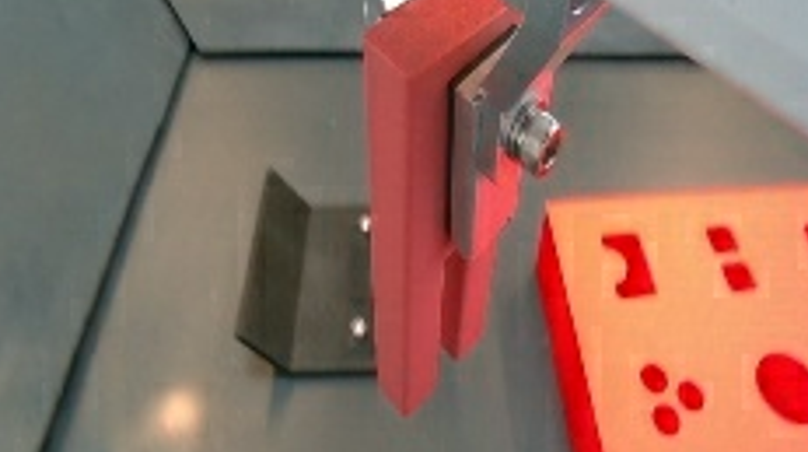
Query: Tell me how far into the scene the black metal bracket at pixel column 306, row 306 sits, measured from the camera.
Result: The range from the camera to the black metal bracket at pixel column 306, row 306 is 38.8cm.
